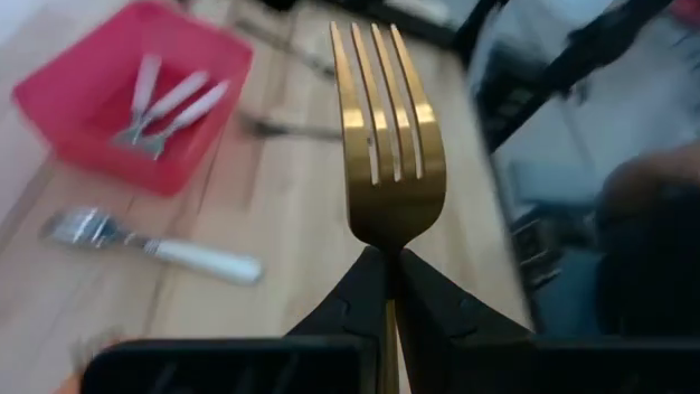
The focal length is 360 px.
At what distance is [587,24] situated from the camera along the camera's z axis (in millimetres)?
693

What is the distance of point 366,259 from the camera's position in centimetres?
9.6

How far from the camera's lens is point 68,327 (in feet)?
0.827

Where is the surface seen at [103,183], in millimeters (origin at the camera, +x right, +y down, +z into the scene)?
(-215, -12, 317)

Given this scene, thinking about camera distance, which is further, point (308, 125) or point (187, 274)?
point (308, 125)

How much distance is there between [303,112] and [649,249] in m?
0.628

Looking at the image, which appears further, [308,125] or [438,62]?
[438,62]

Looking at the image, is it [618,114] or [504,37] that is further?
[618,114]

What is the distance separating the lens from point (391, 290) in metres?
0.090

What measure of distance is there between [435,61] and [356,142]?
626 mm

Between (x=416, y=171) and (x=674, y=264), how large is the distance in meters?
0.691

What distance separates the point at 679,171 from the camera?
1.875 ft

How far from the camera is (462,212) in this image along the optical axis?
0.460m

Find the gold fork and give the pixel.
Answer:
(385, 140)

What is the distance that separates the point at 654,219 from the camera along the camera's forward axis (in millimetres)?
606

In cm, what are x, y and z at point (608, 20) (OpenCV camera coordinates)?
(47.4, -32.3, 65.1)

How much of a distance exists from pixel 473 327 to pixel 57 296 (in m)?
0.309

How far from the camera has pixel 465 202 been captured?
0.471 metres
